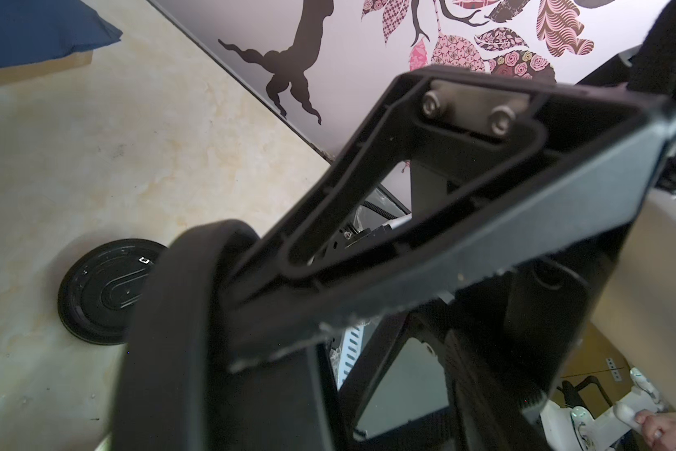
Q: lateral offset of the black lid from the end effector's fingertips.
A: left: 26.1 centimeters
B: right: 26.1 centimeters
A
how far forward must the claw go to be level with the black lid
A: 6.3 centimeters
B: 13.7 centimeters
B
